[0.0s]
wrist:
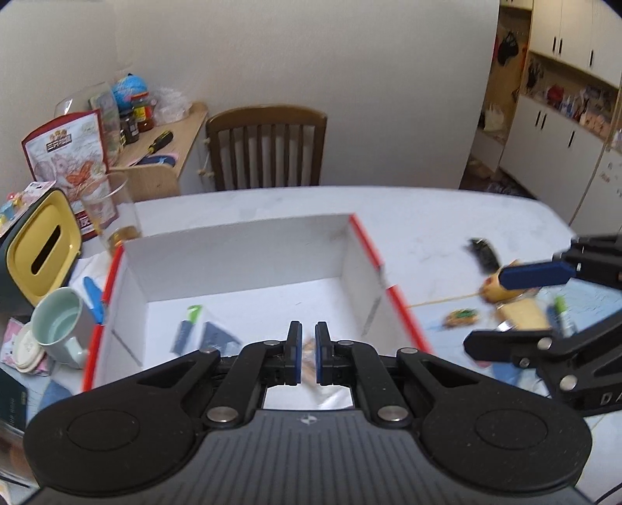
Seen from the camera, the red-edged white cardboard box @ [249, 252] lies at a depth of 34.3 centimeters.
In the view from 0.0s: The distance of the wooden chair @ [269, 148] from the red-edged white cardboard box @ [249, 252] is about 88.3 centimeters.
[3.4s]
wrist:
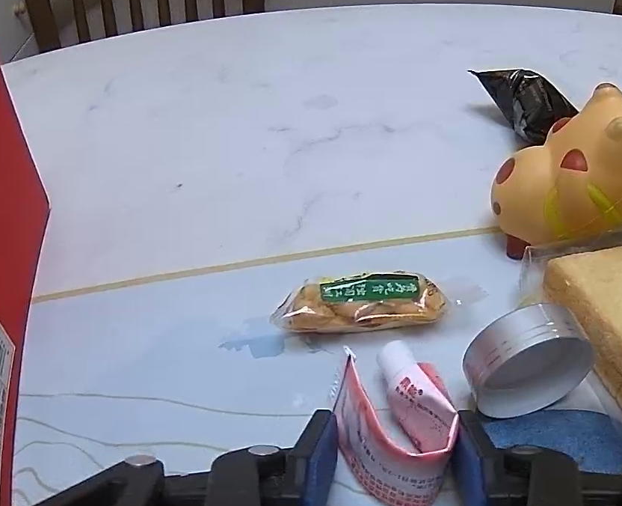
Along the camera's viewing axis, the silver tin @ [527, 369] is 15.1 centimeters out.
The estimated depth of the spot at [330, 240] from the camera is 23.6 centimeters.
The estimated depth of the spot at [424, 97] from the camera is 32.7 centimeters.
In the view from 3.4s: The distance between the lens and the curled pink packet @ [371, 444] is 13.6 centimeters.
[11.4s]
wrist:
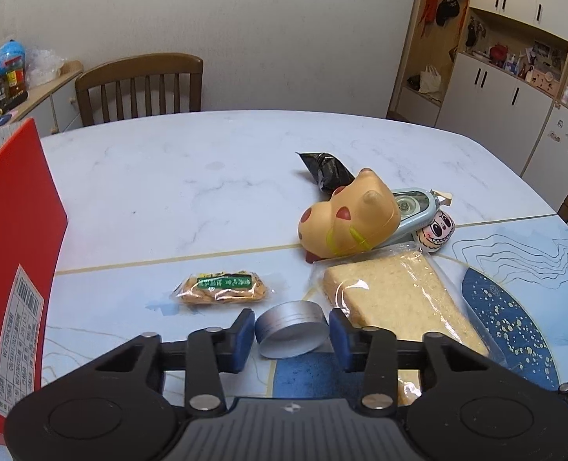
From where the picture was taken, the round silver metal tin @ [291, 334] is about 13.5 centimeters away.
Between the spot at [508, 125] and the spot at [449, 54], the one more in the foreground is the spot at [508, 125].
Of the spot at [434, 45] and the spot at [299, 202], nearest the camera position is the spot at [299, 202].
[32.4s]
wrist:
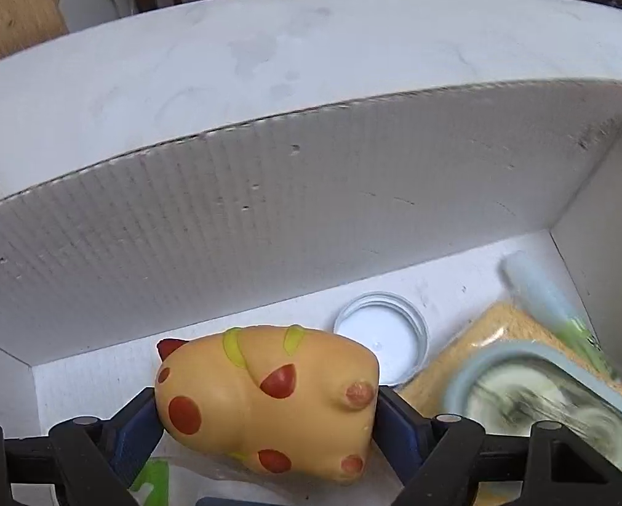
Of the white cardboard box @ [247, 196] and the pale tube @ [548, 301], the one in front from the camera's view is the white cardboard box.
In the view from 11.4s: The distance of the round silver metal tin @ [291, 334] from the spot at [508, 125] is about 232.9 centimeters.
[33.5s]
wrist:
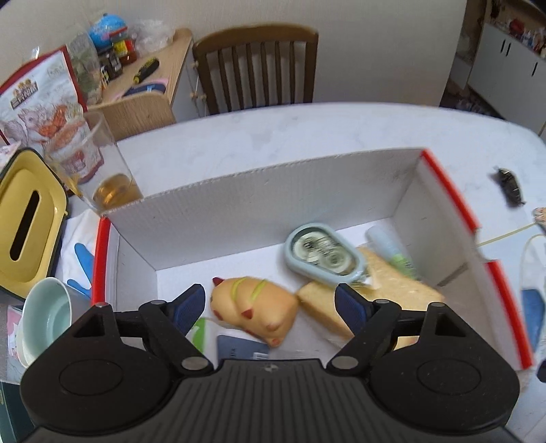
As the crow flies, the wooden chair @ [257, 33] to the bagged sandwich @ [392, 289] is 92.0 centimeters.
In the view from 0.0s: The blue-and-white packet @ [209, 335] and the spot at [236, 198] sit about 33.0 centimeters from each other.
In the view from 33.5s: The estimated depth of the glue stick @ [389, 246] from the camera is 24.0 centimeters.
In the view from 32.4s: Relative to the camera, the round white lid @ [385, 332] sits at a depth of 20.0 centimeters.
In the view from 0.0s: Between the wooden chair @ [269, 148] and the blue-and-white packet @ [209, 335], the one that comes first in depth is the blue-and-white packet.
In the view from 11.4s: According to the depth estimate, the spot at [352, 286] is 17.8 centimeters from the camera.
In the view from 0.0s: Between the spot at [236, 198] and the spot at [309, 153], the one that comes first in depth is the spot at [236, 198].
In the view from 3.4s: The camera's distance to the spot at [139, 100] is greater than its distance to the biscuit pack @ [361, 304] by 16.1 centimeters.
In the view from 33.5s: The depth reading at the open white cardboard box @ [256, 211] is 21.6 centimeters.
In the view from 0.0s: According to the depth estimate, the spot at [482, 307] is 37.6 centimeters from the camera.
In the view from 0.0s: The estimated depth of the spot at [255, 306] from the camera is 36.5 centimeters.
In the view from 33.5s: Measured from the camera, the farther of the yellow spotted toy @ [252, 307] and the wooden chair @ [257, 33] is the wooden chair.
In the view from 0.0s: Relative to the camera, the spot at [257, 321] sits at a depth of 34.9 centimeters.
